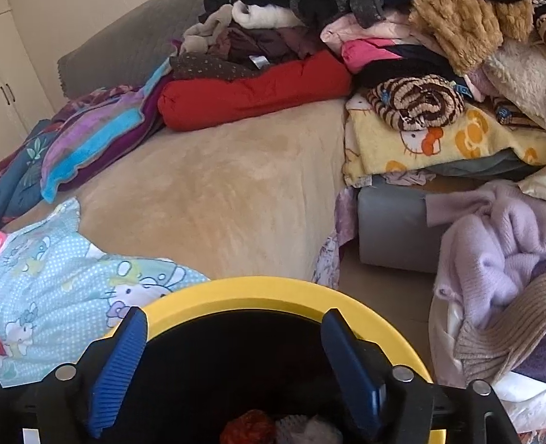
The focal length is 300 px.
| distance to point <45, 91> minus distance to point <320, 4> | 1628 millimetres. |
| the wide bed located at <217, 206> camera range | 414 millimetres. |
| z offset point <410, 250> from point <233, 208> | 248 millimetres. |
| depth of point <410, 155> | 588 millimetres. |
| point <142, 232> depth (from camera) | 389 millimetres. |
| depth at point <43, 114> | 2222 millimetres. |
| the wide bed located at <217, 206> / point <410, 155> distance | 436 millimetres. |
